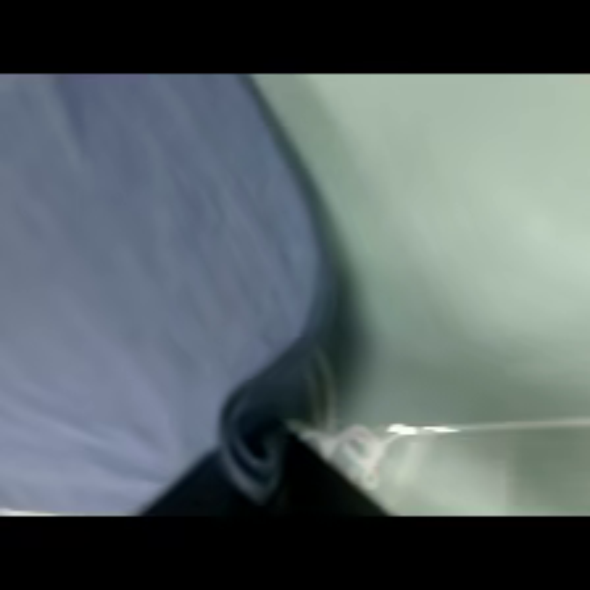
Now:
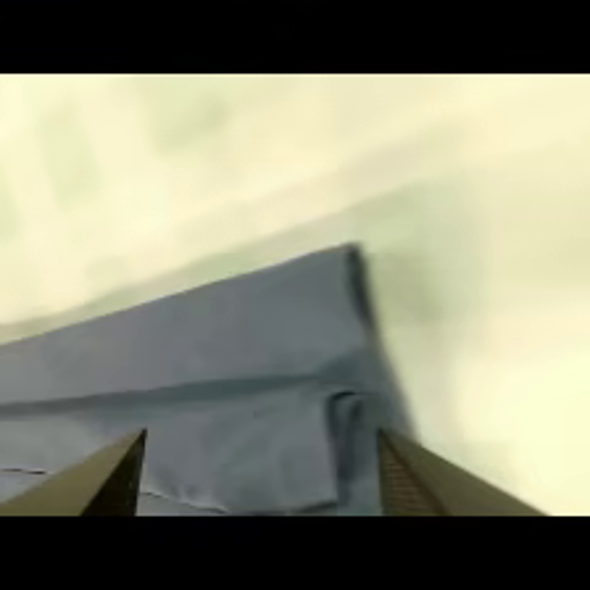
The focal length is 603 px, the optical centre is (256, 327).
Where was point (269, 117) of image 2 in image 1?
out of view
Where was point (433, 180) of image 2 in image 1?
out of view
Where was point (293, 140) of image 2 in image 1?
out of view
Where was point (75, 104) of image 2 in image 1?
out of view
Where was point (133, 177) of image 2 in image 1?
out of view
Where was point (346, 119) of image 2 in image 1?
out of view
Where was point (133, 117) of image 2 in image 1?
out of view
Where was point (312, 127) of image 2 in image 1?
out of view
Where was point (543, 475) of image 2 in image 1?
out of view
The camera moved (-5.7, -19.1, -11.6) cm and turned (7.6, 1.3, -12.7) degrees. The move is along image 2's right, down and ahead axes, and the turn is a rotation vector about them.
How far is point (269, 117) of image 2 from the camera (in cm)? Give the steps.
In image 1: out of view, so can't triangulate
Depth by eye ≈ 19.4 cm
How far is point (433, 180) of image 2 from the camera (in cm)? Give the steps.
In image 1: out of view, so can't triangulate
Depth by eye ≈ 16.9 cm
